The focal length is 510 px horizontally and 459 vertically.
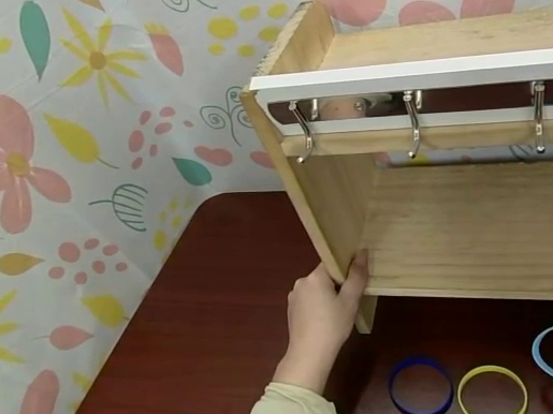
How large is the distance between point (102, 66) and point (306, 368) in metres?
0.48

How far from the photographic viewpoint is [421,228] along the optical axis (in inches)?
21.71

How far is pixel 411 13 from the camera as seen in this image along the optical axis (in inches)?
19.15

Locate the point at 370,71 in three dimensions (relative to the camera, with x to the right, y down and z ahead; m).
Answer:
(0.058, -0.094, 0.309)

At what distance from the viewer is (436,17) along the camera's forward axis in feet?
1.57

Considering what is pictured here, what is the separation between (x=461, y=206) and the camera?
55.1 cm

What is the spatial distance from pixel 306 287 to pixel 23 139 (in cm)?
35.5

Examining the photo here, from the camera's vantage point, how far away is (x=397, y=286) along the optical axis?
51.1 centimetres

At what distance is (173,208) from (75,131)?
0.772 feet

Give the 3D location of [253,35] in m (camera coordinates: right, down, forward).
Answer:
(-0.025, -0.210, 0.562)

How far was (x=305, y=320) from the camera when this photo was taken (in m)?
0.50

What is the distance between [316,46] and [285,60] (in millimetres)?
81

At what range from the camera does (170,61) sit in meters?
0.67

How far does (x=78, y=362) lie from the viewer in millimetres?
665

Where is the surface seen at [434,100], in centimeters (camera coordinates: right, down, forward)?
(20.5, -15.4, 63.2)

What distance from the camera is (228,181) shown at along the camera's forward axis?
0.86 m
